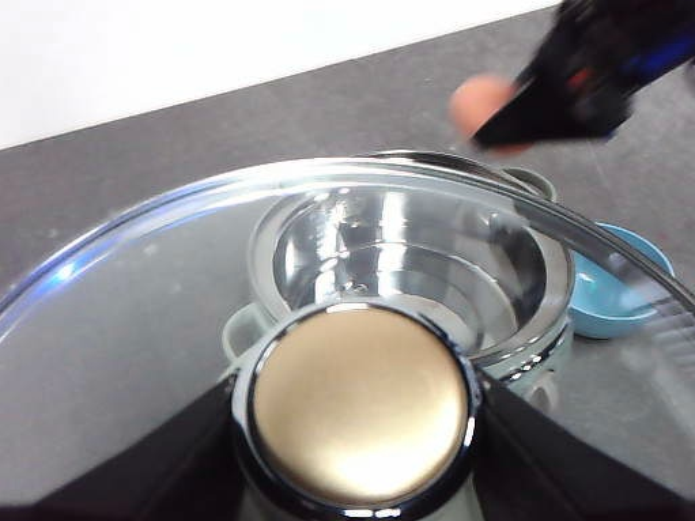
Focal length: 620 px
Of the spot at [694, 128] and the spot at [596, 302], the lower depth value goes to the spot at [596, 302].
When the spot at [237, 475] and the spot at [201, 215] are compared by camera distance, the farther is the spot at [201, 215].
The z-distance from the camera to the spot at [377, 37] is 96 cm.
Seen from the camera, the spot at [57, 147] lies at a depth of 80 cm.
